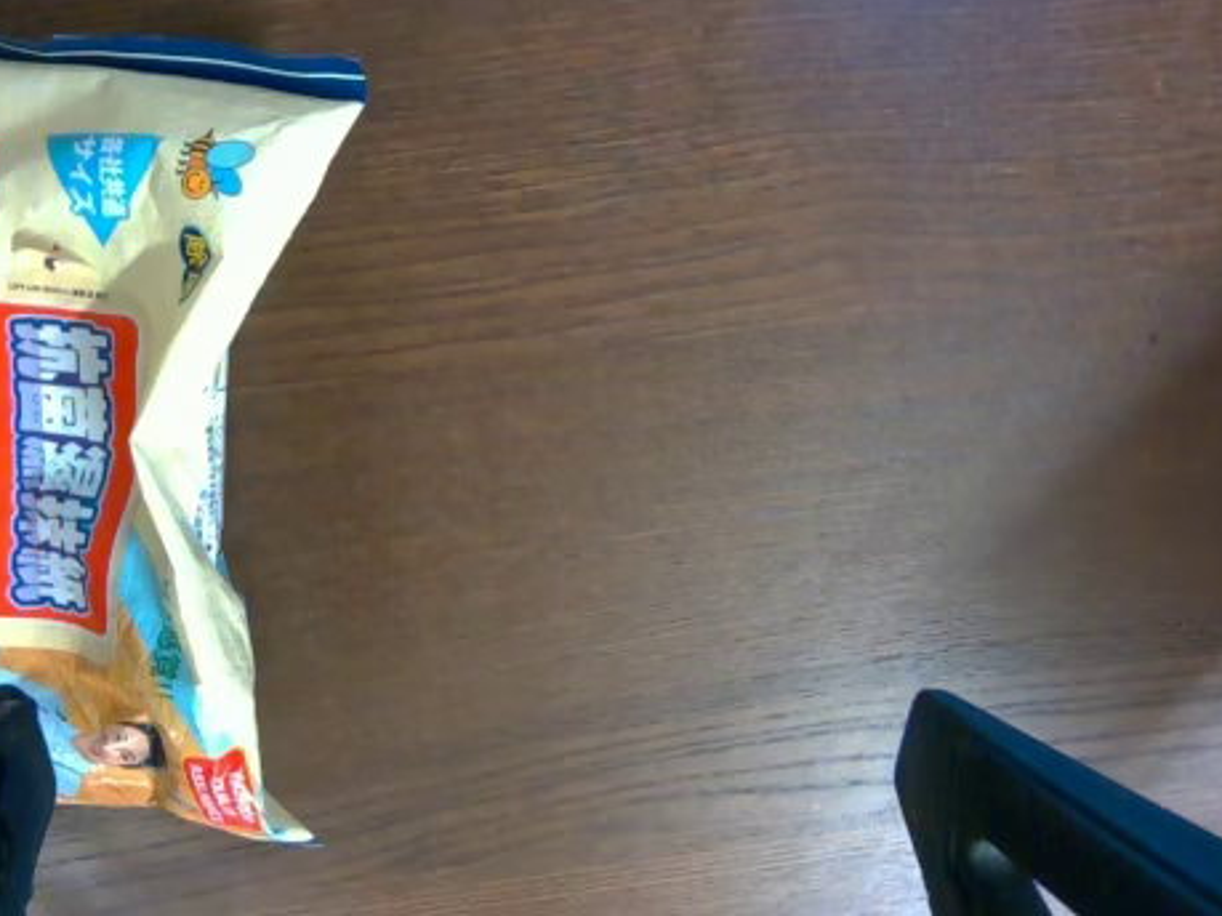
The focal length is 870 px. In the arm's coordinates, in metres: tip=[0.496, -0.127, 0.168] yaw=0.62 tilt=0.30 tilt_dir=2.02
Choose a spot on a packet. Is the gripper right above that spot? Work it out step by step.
Packet: pixel (102, 161)
Spot straight below the gripper: (449, 455)
Error right in the image ≈ -0.085 m
Error up in the image ≈ 0.080 m
Image right, in the arm's axes = (cos(yaw), sin(yaw)) = (cos(0.62), sin(0.62)) = (0.814, 0.581)
Image up, in the arm's axes = (-sin(yaw), cos(yaw)) = (-0.581, 0.814)
Move = error right · image right + error up · image up = -0.085 · (0.814, 0.581) + 0.080 · (-0.581, 0.814) = (-0.116, 0.016) m
New position = tip + move = (0.496, -0.127) + (-0.116, 0.016) = (0.380, -0.111) m
Length of the move = √((-0.116)² + 0.016²) = 0.117 m
Lined up (within 0.02 m)? 0.117 ≥ 0.02, so no
